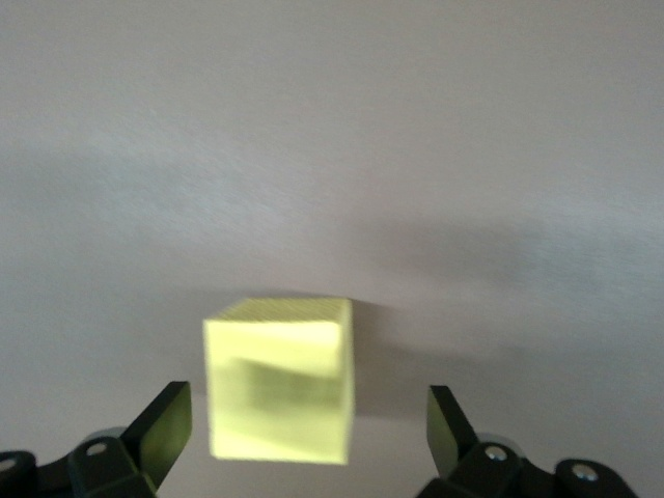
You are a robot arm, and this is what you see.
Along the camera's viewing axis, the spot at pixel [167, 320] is 9.4 inches out.
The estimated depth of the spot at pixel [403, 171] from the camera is 8.8 inches.
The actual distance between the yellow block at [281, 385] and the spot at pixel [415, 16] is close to 8.0 inches.
